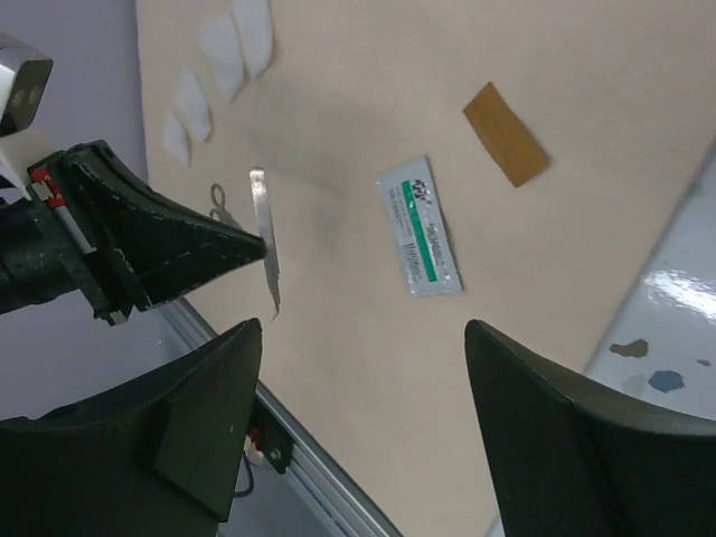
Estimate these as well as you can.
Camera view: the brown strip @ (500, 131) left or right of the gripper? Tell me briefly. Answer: From the hand's current position, the brown strip @ (500, 131) is to the right.
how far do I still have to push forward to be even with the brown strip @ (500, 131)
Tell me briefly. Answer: To be level with the brown strip @ (500, 131), the gripper must still advance 0.137 m.
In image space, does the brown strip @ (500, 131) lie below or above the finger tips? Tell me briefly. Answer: The brown strip @ (500, 131) appears above the finger tips in the 2D image.
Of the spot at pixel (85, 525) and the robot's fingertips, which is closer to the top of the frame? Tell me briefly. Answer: The robot's fingertips are closer to the top edge than the spot at pixel (85, 525).
